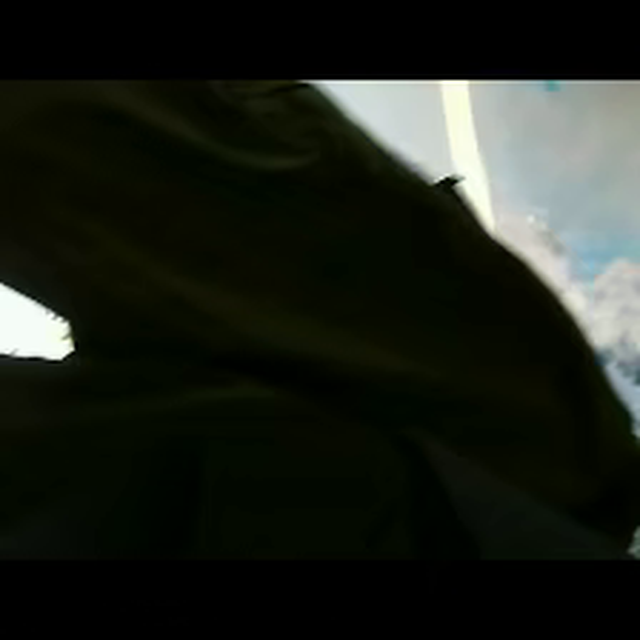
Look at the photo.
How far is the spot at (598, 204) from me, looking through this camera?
585 millimetres

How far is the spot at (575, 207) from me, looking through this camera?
573 millimetres

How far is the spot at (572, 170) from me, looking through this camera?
582 millimetres

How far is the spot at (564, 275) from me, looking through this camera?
547 millimetres

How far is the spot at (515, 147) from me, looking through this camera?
560 millimetres

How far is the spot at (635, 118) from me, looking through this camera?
634 millimetres

